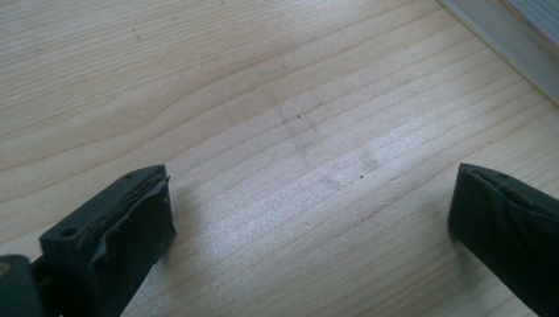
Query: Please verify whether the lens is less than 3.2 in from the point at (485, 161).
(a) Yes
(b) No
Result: b
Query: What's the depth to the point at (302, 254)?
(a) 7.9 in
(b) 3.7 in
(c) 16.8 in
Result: b
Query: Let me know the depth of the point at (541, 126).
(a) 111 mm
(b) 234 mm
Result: a
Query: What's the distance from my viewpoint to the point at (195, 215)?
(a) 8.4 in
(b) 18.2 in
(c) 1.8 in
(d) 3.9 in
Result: d
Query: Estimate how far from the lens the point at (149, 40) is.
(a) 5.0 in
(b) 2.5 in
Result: a
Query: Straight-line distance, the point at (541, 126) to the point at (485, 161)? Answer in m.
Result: 0.029 m
